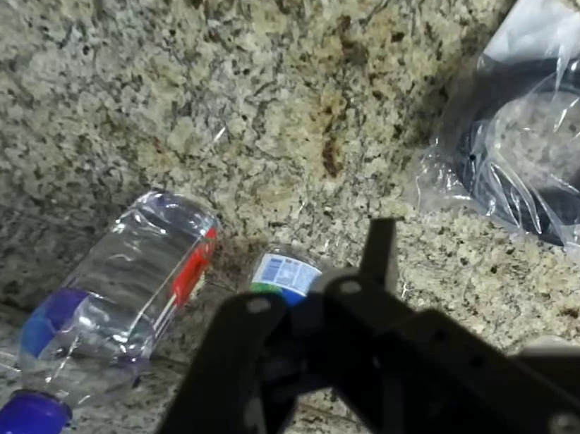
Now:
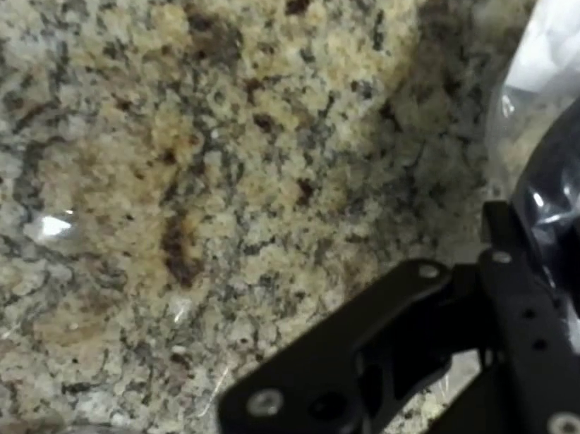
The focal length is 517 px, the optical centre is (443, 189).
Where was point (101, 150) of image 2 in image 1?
[295, 105]
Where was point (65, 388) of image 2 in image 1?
[270, 224]
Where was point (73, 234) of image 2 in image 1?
[278, 146]
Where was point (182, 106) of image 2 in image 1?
[336, 85]
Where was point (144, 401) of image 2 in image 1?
[308, 234]
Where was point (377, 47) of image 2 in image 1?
[438, 59]
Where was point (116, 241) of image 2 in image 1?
[299, 151]
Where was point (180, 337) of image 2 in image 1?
[329, 202]
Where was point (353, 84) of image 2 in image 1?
[425, 77]
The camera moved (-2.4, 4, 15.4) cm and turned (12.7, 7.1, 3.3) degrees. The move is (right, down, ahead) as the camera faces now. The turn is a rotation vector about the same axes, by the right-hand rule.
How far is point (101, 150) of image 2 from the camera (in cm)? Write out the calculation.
Same point in image 1: (295, 105)
Lens distortion: small
With the camera's turn undone = (295, 105) rotated by (-12.7, -7.1, -3.3) degrees = (223, 230)
Shift in x = 223 - 101 = 122 px
Pixels from centre = 223 - 443 = -220 px
Depth = (focal length * move right - pixels from centre * move ahead) / shift = (517 * (-2.4) - (-220) * 15.4) / 122 = (-1240.8 - (-3388)) / 122 = 2147.2 / 122 = 17.6 cm
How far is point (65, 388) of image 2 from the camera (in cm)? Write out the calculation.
Same point in image 1: (270, 224)
Lens distortion: small
With the camera's turn undone = (270, 224) rotated by (-12.7, -7.1, -3.3) degrees = (191, 361)
Shift in x = 191 - 65 = 126 px
Pixels from centre = 191 - 443 = -252 px
Depth = (focal length * move right - pixels from centre * move ahead) / shift = (517 * (-2.4) - (-252) * 15.4) / 126 = (-1240.8 - (-3880.8)) / 126 = 2640 / 126 = 21.0 cm
